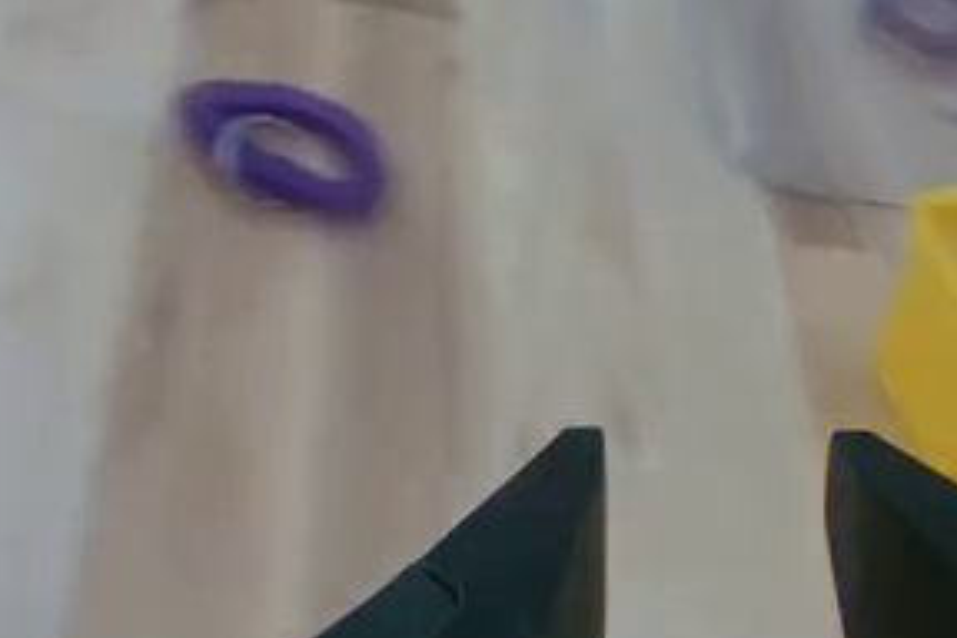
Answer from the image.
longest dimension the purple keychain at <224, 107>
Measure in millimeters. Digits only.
56
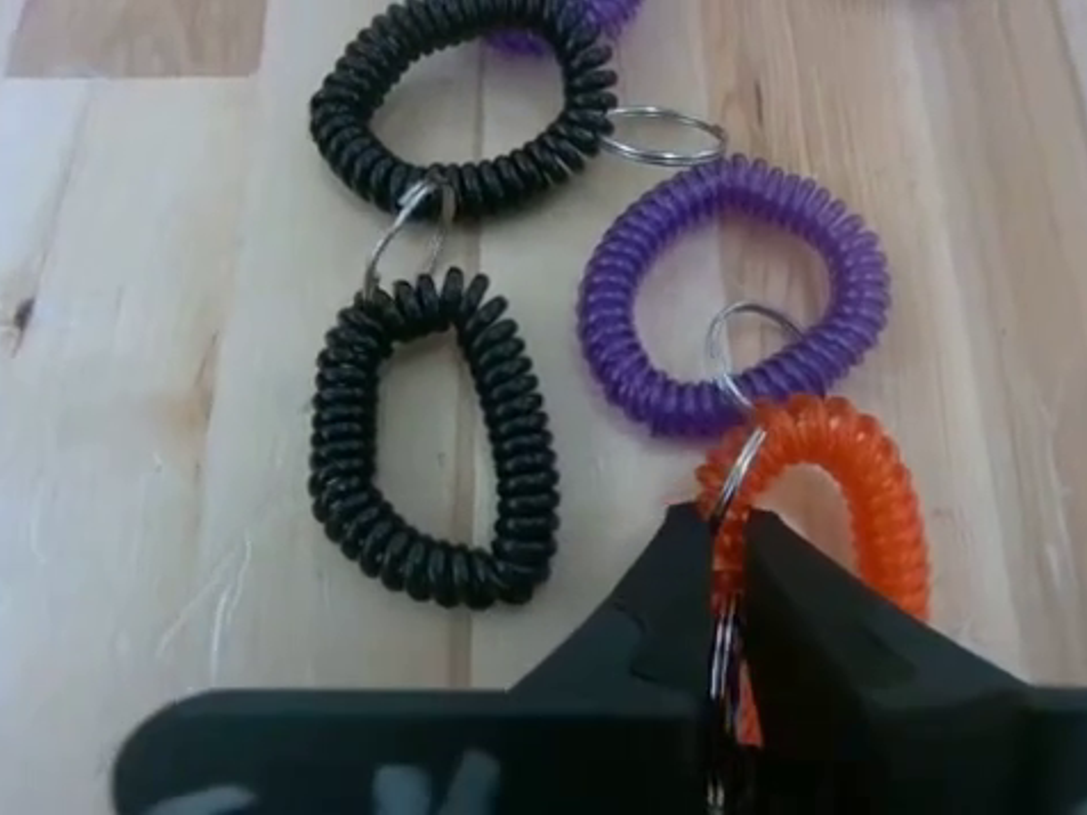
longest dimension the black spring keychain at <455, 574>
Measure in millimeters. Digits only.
71
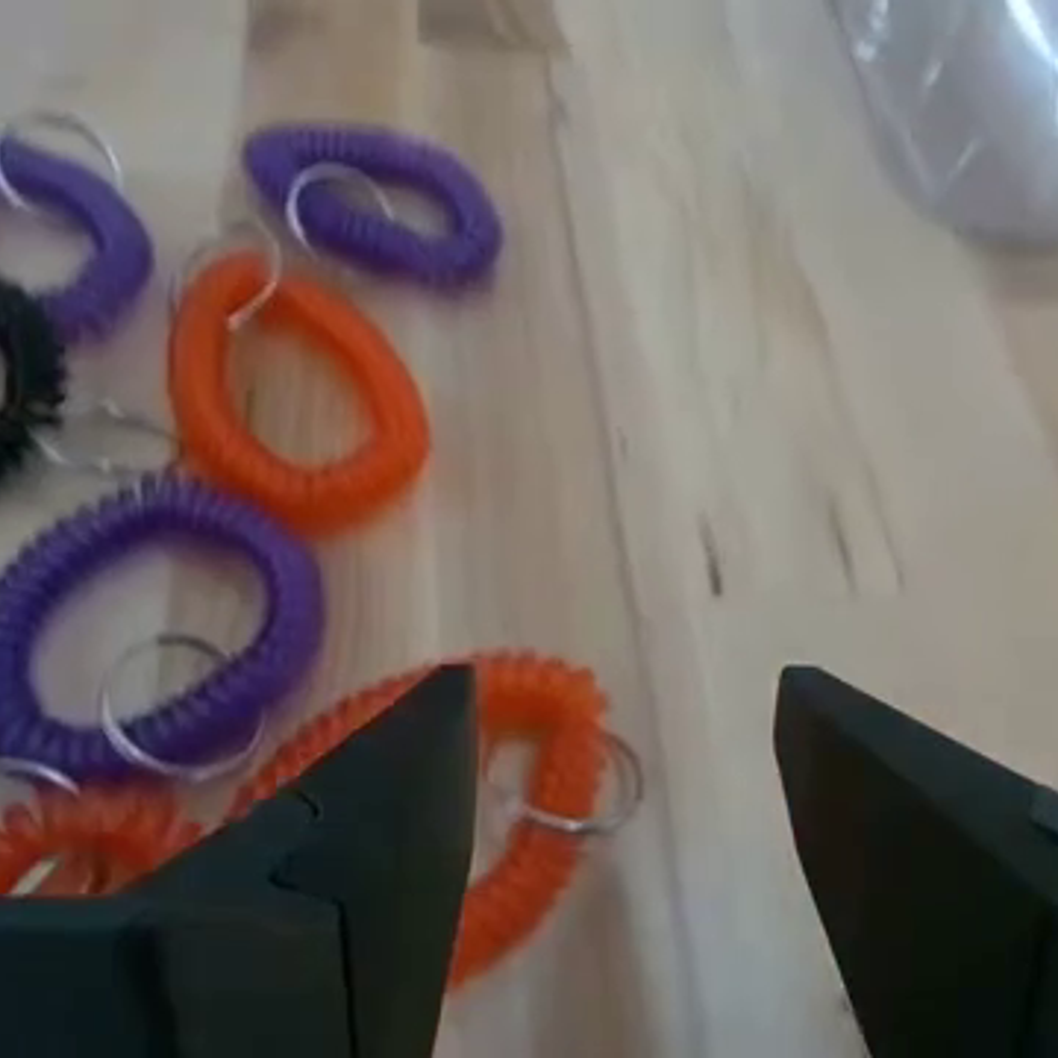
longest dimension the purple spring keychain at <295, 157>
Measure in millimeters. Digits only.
57
